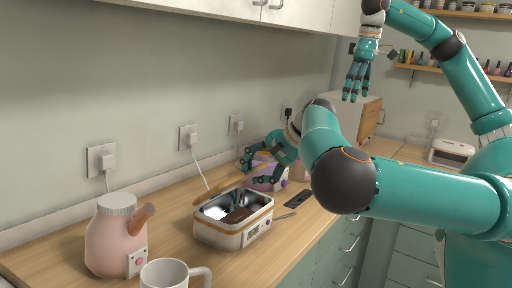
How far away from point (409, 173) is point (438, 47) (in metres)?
0.703

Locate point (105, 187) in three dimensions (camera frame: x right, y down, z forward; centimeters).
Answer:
(-41.1, 11.9, 98.7)

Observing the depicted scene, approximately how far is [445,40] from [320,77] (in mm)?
1103

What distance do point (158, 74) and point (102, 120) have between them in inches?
8.53

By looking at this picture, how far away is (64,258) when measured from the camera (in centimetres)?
78.5

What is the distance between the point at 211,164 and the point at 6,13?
0.815 metres

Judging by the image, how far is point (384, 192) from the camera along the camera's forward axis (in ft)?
1.563

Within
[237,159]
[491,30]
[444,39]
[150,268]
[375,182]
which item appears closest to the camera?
[375,182]

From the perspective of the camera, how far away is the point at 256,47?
1452 mm

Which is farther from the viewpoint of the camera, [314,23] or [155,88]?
[314,23]

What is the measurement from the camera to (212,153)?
54.20 inches

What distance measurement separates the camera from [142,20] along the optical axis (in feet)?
3.125

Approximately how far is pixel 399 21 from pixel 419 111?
1216 millimetres

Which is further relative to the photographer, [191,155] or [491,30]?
[491,30]

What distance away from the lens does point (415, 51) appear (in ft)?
6.484

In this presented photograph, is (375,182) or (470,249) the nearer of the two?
(375,182)

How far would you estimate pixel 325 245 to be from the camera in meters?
1.172

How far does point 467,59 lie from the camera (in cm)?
100.7

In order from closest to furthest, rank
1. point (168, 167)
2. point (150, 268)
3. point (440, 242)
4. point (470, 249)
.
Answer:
point (150, 268) → point (470, 249) → point (440, 242) → point (168, 167)

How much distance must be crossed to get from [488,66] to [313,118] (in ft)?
5.302

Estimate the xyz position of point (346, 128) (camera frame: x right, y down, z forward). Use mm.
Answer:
(448, -77, 1791)

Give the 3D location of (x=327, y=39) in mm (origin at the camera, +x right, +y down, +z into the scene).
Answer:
(407, -595, 2060)

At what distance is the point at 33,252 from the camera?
79.3 cm
